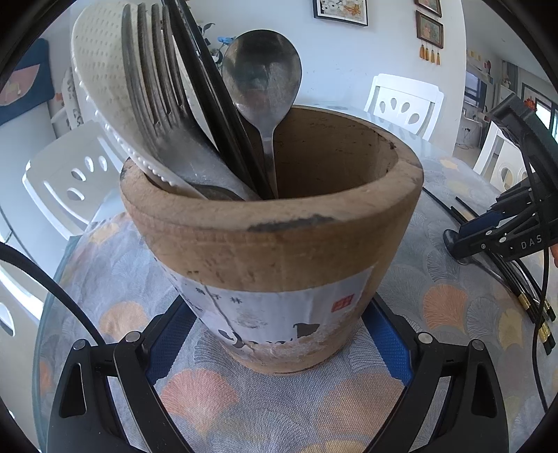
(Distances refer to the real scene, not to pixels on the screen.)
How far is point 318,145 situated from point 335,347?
10.0 centimetres

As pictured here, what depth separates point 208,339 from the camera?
0.127 metres

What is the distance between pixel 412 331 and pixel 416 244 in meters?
0.137

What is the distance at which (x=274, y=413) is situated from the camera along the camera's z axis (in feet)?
0.296

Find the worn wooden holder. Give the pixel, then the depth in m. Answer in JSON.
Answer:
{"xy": [275, 244], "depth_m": 0.031}

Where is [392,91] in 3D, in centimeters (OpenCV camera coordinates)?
(43.5, -53.2, 58.6)

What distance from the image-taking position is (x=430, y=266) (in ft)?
0.509

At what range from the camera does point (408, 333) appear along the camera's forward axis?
6.7cm

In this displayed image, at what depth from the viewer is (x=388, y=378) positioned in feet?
0.317

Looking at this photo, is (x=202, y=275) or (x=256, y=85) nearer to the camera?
(x=202, y=275)

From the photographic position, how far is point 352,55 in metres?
0.679

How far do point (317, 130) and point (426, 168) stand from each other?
1.020ft

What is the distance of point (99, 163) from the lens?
430 mm

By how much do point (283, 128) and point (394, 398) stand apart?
0.541 feet

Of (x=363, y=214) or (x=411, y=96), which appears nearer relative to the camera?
(x=363, y=214)

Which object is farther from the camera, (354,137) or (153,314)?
(153,314)

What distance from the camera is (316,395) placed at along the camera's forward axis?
9.7 cm

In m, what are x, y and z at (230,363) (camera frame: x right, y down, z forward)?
(-0.029, 0.083, 0.115)
